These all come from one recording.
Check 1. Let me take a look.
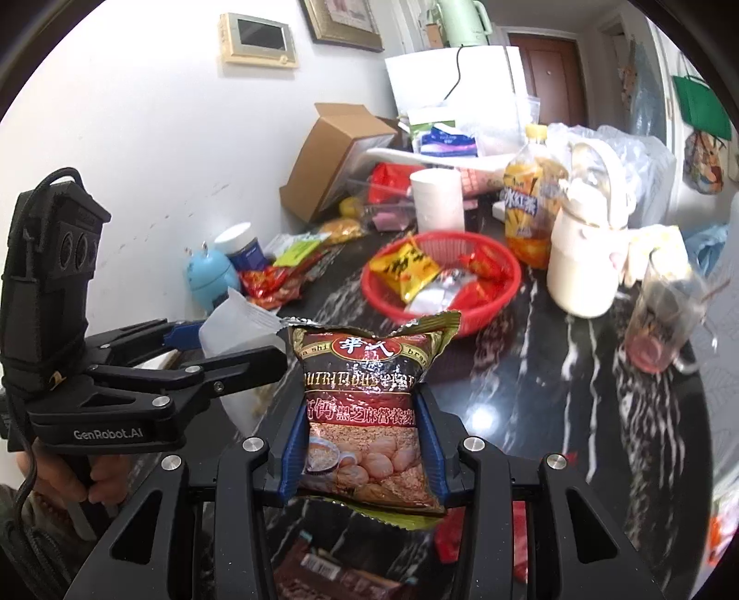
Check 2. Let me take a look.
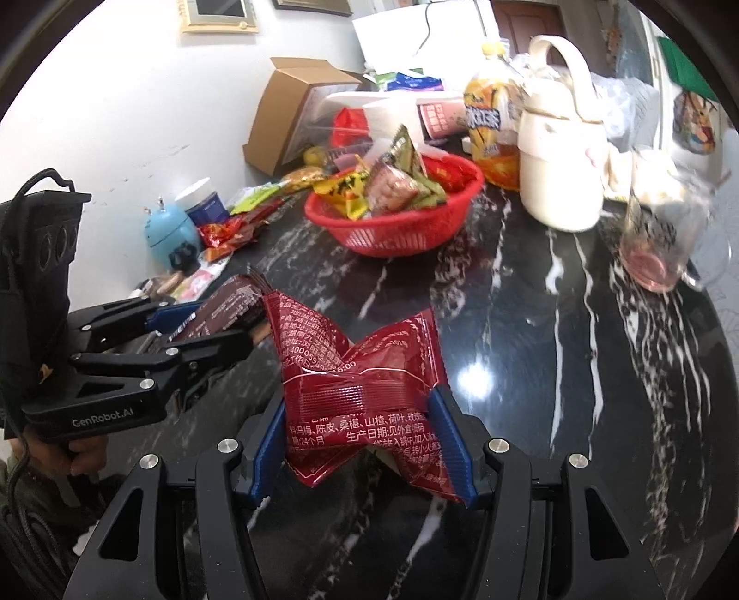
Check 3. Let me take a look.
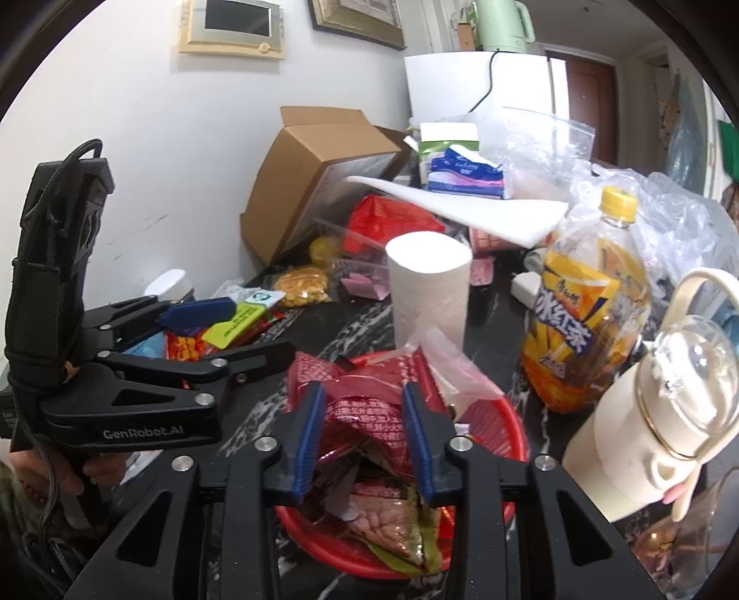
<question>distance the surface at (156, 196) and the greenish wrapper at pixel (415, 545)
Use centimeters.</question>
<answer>about 49.6 centimeters</answer>
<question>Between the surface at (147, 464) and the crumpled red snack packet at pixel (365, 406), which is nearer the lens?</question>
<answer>the crumpled red snack packet at pixel (365, 406)</answer>
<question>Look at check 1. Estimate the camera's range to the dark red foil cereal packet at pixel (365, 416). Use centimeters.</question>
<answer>about 9.9 centimeters</answer>
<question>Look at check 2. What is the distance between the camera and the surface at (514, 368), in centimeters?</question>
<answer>about 15.9 centimeters</answer>
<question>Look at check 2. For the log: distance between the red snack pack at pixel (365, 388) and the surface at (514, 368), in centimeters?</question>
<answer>about 11.2 centimeters</answer>
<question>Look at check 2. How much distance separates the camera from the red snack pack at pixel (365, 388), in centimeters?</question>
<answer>about 9.9 centimeters</answer>
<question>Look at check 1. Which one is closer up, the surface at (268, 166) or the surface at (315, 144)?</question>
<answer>the surface at (315, 144)</answer>
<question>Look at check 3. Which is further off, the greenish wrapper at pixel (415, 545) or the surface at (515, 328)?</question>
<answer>the surface at (515, 328)</answer>
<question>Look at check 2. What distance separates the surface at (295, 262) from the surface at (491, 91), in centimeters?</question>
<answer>about 30.5 centimeters</answer>
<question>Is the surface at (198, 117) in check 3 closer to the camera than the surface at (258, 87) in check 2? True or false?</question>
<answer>true</answer>
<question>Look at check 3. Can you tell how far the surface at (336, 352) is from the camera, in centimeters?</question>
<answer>about 33.1 centimeters</answer>
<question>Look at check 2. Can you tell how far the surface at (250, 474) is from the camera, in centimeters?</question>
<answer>about 6.4 centimeters</answer>
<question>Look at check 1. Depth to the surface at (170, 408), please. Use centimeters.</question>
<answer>about 7.7 centimeters</answer>
